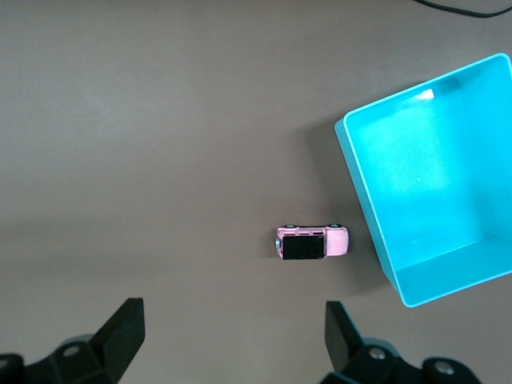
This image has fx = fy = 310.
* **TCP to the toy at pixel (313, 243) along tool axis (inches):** 14.0
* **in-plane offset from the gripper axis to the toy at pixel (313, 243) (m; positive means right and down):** 0.108, 0.067
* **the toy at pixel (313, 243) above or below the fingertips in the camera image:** above
